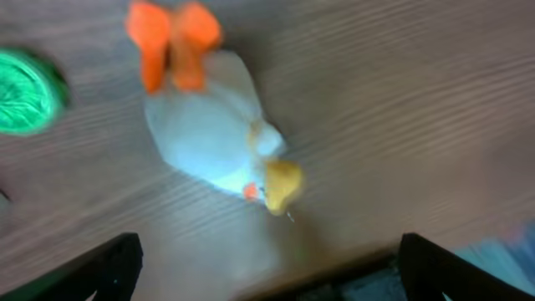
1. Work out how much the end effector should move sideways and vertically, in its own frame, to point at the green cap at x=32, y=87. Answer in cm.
Left: 14.3 cm and up: 3.7 cm.
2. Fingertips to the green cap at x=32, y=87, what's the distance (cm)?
17.5 cm.
